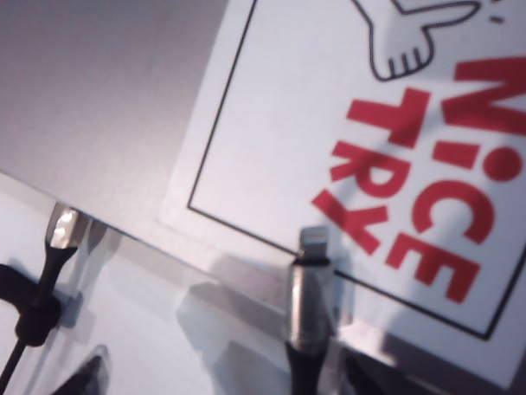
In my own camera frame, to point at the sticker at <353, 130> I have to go up.
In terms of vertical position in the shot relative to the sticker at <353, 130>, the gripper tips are further down.
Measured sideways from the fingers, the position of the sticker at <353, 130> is 1.2 inches to the right.
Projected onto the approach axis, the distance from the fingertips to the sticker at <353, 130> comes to 0.9 inches.
